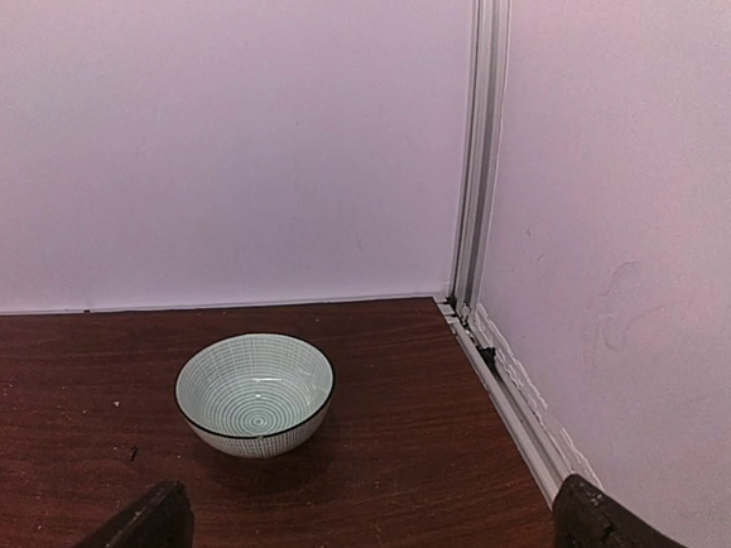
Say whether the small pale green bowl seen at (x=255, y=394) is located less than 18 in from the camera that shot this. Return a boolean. True
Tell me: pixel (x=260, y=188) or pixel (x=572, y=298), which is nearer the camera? Pixel (x=572, y=298).
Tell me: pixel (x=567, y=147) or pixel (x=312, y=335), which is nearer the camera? Pixel (x=567, y=147).
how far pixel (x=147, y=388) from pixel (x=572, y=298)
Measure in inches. 15.1 in.
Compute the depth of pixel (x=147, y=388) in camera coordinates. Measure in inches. 13.5 in.
